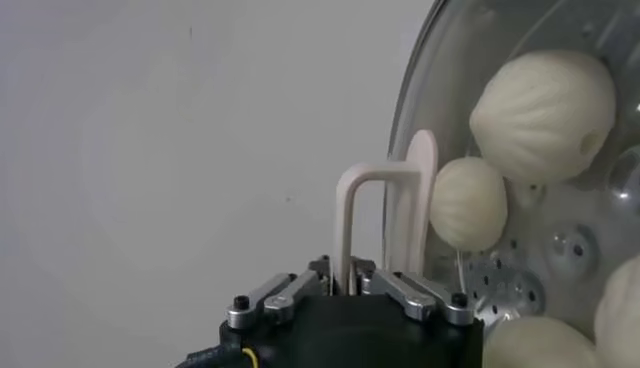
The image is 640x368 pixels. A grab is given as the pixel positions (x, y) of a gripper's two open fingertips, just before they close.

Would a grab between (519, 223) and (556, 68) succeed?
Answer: No

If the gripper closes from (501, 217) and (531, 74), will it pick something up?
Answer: No

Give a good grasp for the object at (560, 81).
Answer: [[520, 194], [560, 34]]

